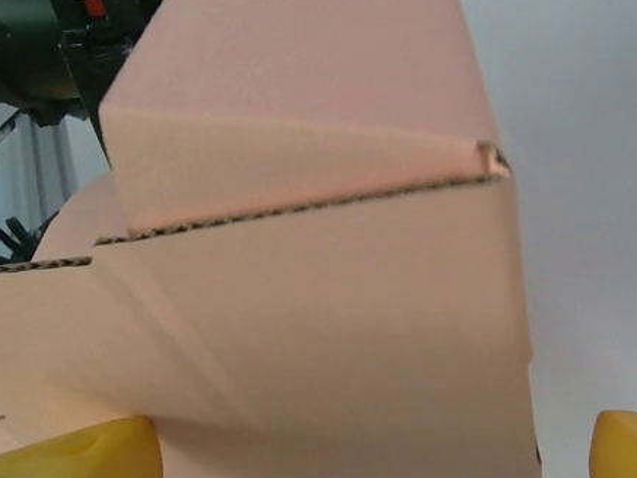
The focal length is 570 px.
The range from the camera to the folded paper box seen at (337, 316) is 7.1cm.
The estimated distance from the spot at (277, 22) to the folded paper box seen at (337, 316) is 3.7cm.
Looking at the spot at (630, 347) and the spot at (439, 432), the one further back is the spot at (630, 347).
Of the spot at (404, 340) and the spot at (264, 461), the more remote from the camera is the spot at (264, 461).
